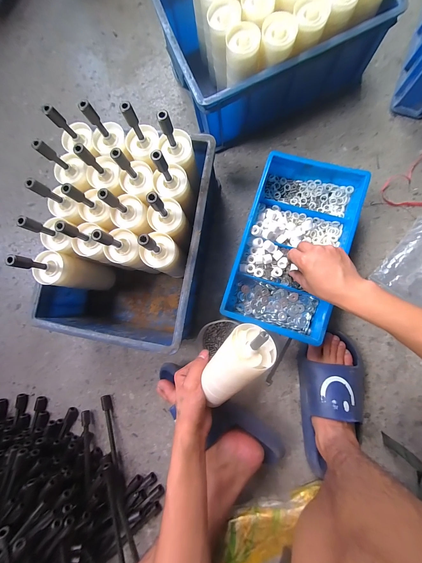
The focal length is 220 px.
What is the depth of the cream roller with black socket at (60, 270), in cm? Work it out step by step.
Edge pixels: (6, 264), (115, 275)
Physical size ≈ 22.1 cm
Size in pixels = sqrt((115 - 6)^2 + (275 - 264)^2) = 110 px
Depth = focal length * physical size / size in pixels = 220 * 22.1 / 110 = 44.2 cm
